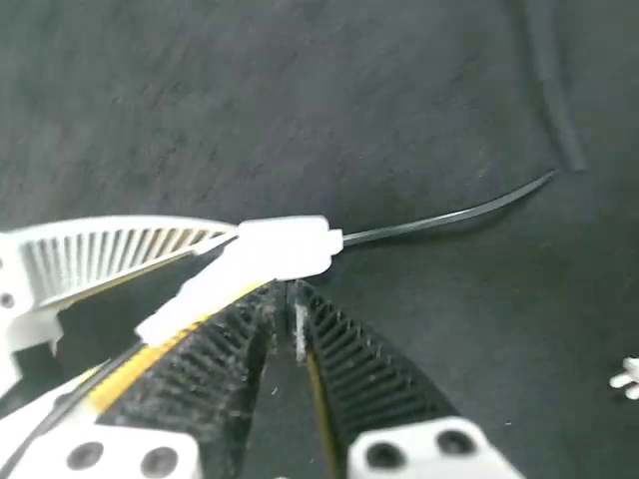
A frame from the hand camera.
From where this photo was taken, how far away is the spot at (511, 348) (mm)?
268
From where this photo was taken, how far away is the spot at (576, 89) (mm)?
241
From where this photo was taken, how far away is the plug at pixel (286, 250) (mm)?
235
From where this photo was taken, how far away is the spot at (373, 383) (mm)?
91
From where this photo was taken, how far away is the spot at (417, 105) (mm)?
243
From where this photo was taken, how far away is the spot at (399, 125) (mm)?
245
